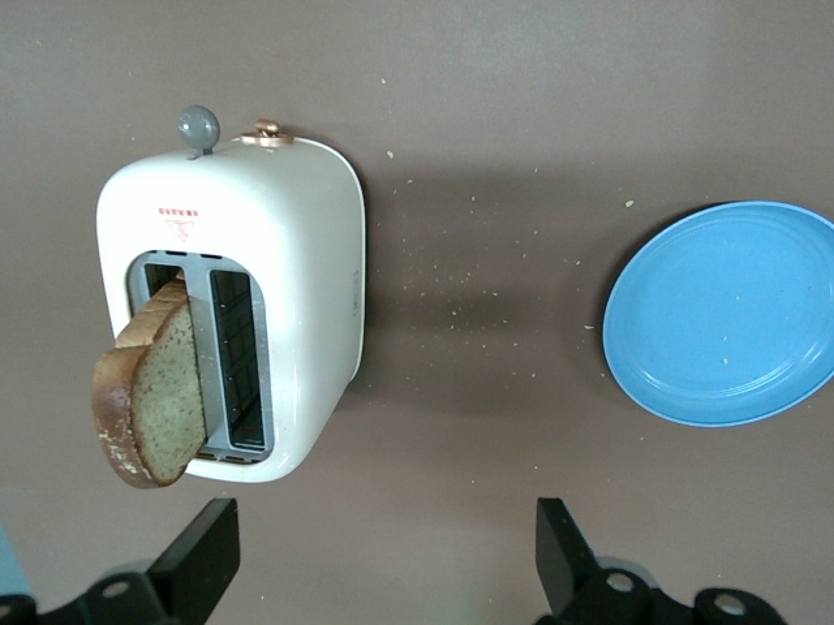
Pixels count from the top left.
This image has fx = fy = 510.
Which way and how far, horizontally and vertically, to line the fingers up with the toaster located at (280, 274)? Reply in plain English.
Adjust 0.070 m left and 0.076 m up.

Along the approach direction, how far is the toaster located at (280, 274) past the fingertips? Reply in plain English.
Estimated 0.132 m.

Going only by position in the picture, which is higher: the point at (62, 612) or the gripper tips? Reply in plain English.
The gripper tips are higher in the picture.

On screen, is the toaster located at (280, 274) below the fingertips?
No.

